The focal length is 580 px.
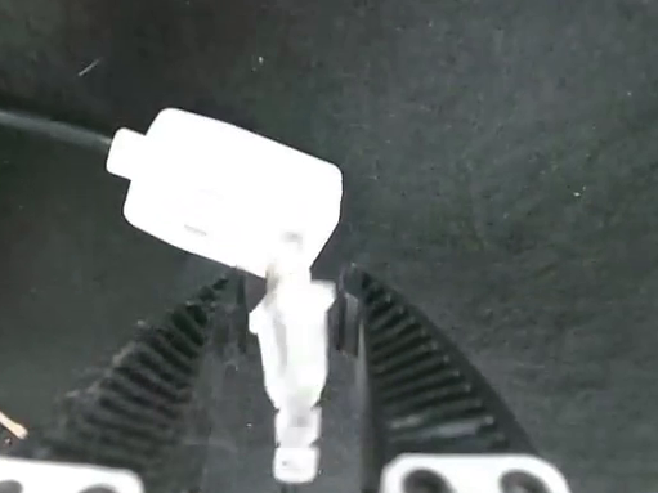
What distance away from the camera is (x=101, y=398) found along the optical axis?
3.53 inches

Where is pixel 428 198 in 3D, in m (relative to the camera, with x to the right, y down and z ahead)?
(0.026, -0.013, 0.157)

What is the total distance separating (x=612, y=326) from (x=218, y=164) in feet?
0.409

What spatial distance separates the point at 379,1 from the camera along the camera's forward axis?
5.03 inches

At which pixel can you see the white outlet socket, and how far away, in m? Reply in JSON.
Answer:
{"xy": [231, 192], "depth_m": 0.138}

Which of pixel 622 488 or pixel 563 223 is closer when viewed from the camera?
pixel 563 223

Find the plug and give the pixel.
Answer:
[290, 352]

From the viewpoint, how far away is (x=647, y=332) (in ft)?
0.594

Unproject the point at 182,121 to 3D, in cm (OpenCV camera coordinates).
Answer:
(-3.7, -3.1, 14.2)

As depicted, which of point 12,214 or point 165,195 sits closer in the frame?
point 165,195

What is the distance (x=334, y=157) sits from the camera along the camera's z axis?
15.1cm

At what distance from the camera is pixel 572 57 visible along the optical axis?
0.134 metres

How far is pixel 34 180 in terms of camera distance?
0.514 feet

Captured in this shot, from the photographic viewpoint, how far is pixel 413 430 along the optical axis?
88 mm

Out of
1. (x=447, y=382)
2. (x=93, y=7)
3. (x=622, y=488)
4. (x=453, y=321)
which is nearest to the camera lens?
(x=447, y=382)

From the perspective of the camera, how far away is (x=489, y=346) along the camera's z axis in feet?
0.612

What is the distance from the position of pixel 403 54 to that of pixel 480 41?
17 mm

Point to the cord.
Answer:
(1, 120)

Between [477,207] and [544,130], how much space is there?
2.6cm

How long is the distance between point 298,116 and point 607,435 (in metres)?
0.153
